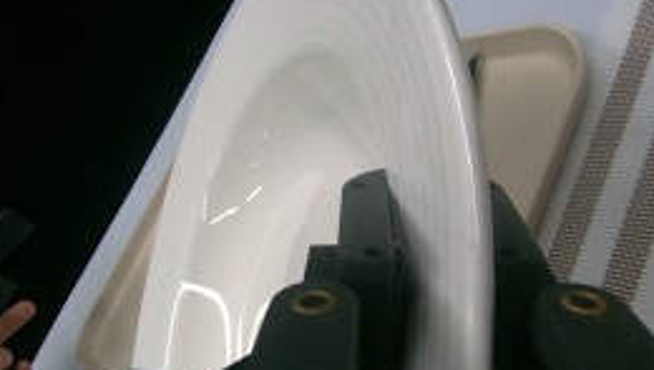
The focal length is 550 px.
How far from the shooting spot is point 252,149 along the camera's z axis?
8.01 inches

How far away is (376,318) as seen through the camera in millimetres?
77

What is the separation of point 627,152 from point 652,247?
0.039 m

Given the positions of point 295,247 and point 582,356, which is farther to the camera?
point 295,247

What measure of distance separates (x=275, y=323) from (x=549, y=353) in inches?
1.30

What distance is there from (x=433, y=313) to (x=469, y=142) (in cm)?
2.4

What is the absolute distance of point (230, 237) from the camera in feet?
0.707

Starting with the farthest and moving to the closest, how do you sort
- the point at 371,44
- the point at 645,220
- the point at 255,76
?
the point at 255,76 → the point at 645,220 → the point at 371,44

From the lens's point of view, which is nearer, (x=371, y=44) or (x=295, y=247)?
(x=371, y=44)

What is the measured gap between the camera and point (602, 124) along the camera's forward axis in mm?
197

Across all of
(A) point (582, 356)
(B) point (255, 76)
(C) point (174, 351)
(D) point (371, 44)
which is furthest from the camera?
(C) point (174, 351)

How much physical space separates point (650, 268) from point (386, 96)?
11.3cm

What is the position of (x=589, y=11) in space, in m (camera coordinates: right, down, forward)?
(0.113, -0.075, 0.228)

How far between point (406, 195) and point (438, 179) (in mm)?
12

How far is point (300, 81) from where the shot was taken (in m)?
0.172

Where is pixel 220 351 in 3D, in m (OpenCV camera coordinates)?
(-0.040, 0.063, 0.209)

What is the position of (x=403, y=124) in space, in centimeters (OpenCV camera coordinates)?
(1.3, -1.0, 9.4)

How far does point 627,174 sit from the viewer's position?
179mm

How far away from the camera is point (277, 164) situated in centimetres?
19.7

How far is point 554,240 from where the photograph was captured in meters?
0.189

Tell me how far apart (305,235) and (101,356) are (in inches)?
12.93

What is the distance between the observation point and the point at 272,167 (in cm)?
19.9

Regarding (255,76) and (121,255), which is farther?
(121,255)
